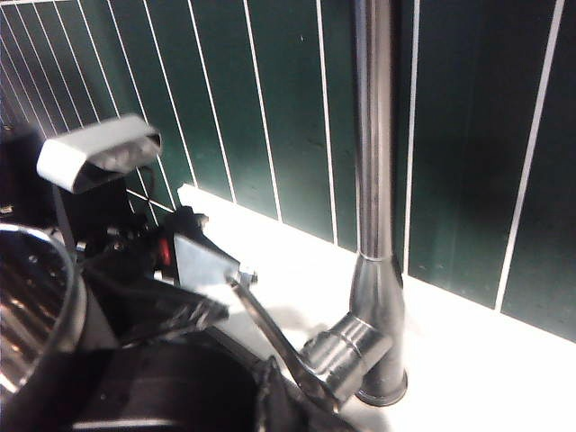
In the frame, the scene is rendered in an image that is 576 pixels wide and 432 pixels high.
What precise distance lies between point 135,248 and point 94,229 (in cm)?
2.8

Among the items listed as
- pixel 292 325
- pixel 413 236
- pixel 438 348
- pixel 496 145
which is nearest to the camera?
pixel 496 145

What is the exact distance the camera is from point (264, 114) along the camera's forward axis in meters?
0.393

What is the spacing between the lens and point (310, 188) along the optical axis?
0.400 metres

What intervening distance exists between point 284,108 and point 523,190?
0.205 meters

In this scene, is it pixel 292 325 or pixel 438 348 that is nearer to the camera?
pixel 438 348

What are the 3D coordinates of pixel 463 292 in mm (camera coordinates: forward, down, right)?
(339, 65, 141)

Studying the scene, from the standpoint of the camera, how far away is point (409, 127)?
29.6 cm

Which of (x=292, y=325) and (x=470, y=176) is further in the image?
(x=292, y=325)

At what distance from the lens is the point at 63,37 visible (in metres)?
0.605

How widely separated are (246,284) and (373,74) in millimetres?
151

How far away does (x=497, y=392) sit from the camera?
1.088 feet

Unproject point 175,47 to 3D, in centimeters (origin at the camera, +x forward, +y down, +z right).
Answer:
(43.5, -17.7, -12.5)

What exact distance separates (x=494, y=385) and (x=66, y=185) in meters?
0.347

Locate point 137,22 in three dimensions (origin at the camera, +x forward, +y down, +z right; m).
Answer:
(0.460, -0.216, -0.174)

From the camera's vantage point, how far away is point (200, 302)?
241mm

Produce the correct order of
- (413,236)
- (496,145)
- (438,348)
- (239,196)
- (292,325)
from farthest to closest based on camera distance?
(239,196) > (292,325) > (438,348) > (413,236) > (496,145)

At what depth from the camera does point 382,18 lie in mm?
186

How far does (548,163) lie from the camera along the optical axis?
0.807ft

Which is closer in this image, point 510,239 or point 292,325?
point 510,239

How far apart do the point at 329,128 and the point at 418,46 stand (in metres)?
0.102

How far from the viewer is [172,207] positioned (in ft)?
2.087

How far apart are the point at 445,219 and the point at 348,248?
11.6cm
